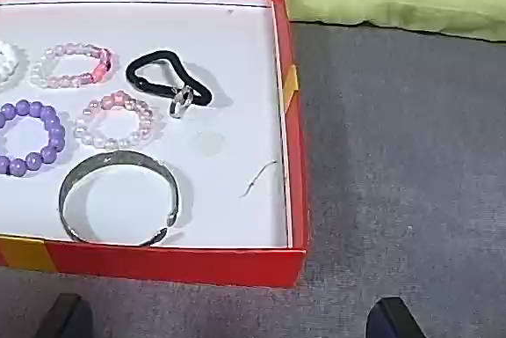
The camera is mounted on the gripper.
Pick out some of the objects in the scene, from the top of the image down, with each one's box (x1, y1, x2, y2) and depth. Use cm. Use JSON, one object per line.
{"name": "pink bead bracelet", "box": [31, 43, 115, 89], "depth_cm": 34.8}
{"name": "black cord bracelet", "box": [126, 49, 213, 118], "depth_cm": 33.6}
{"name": "pink bead bracelet", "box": [76, 90, 154, 151], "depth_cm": 30.9}

